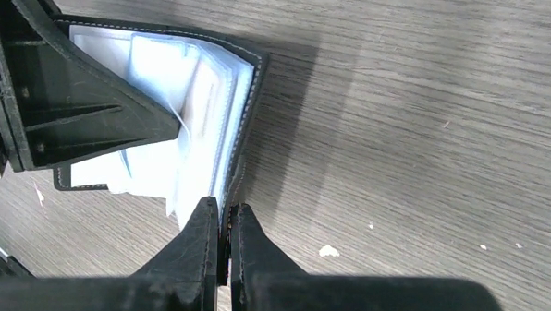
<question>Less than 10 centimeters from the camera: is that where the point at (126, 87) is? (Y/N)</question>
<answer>N</answer>
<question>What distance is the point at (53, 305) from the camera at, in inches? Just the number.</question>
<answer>1.2</answer>
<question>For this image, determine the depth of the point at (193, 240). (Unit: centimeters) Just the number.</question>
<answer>9.9</answer>
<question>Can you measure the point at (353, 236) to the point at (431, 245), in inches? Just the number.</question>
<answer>1.3</answer>
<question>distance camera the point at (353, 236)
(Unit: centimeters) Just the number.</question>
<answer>19.5</answer>
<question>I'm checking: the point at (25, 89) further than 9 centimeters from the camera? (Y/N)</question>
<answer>Y</answer>
